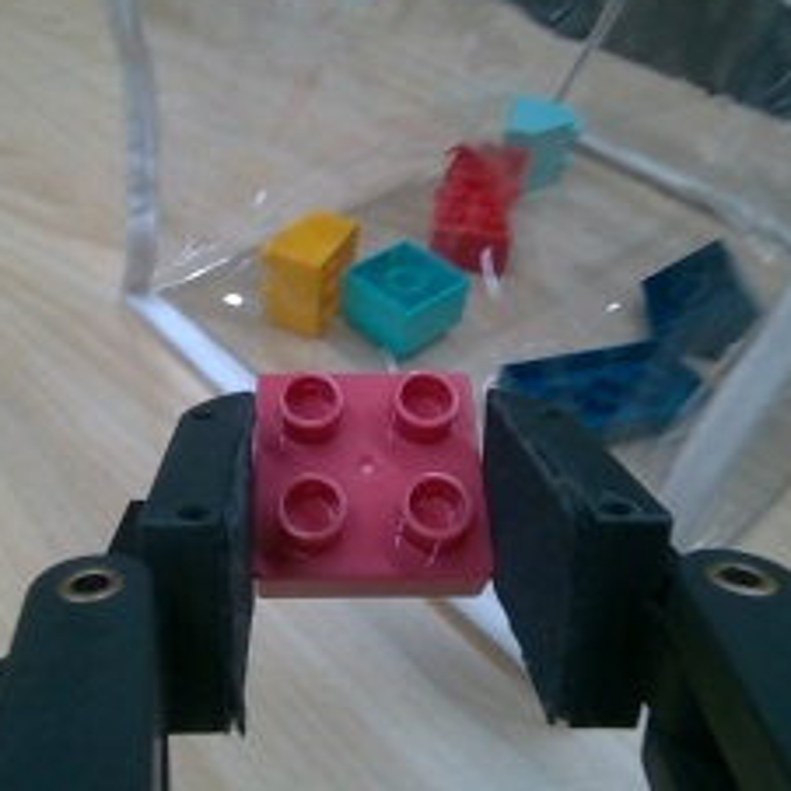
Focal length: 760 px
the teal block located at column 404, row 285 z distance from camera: 0.269 metres
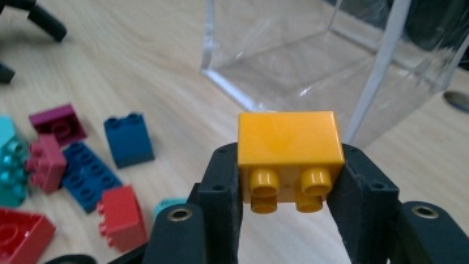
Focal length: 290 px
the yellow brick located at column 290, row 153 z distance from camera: 0.087 metres
